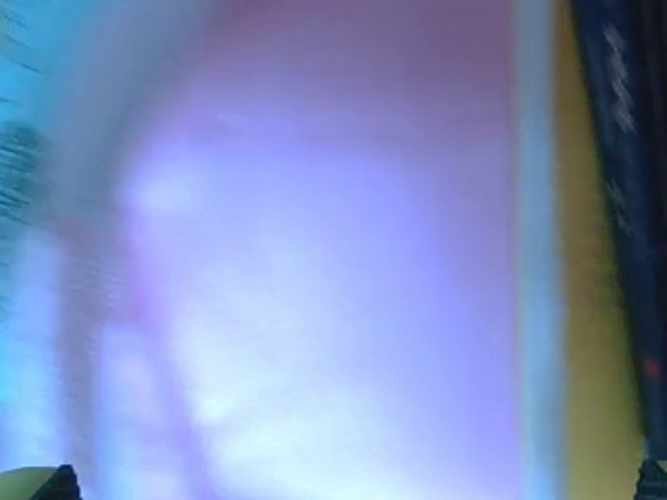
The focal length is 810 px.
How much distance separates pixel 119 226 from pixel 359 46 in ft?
0.288

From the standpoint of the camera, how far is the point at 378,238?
0.795 ft

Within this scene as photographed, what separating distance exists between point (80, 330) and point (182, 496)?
5.5 cm

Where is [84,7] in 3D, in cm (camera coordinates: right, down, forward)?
(-6.4, -6.3, 20.6)

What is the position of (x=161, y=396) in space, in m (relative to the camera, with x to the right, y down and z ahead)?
(-0.046, 0.040, 0.223)

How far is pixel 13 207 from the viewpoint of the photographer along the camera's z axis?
20.1cm

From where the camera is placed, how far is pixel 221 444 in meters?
0.231

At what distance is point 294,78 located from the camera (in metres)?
0.235

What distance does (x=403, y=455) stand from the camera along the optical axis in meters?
0.247

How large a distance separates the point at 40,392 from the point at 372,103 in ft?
0.399

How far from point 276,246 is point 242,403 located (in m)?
0.045

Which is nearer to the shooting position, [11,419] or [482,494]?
[11,419]

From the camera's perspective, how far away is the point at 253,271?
23.2cm

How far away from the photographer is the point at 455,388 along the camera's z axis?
9.79 inches

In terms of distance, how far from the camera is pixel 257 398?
23.4cm

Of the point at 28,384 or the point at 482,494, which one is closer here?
the point at 28,384
